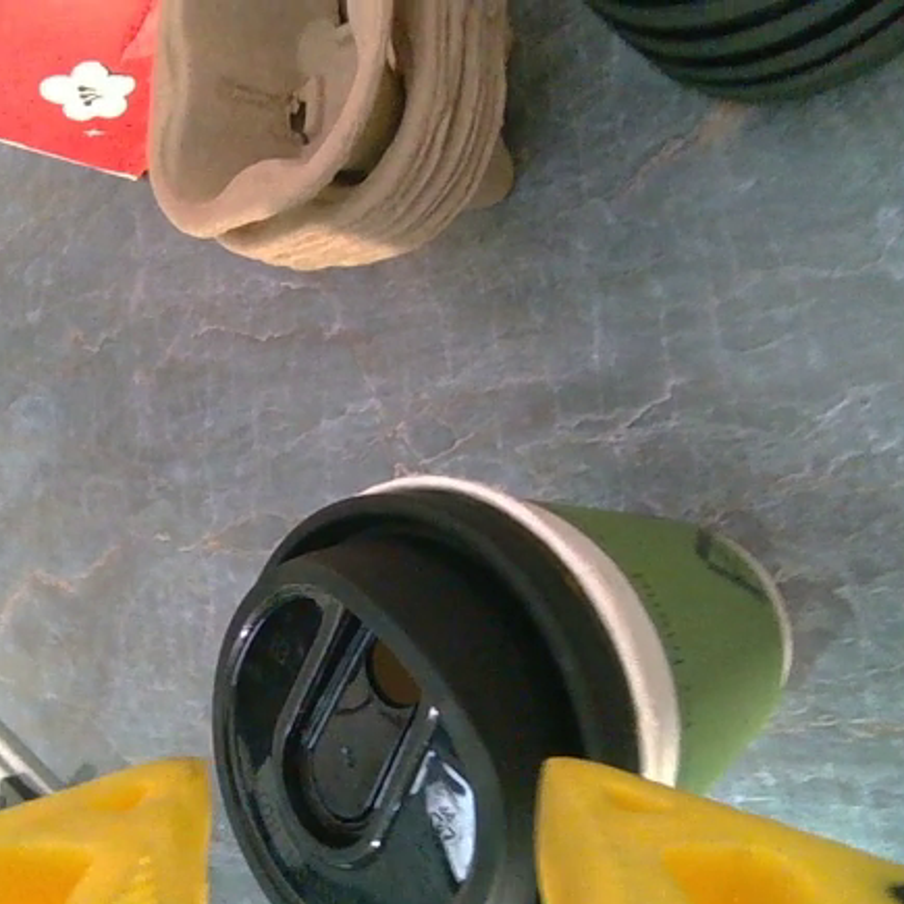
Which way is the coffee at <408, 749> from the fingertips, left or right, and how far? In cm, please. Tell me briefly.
0.5 centimetres right.
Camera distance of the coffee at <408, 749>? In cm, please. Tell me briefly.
Close to 12.5 centimetres.
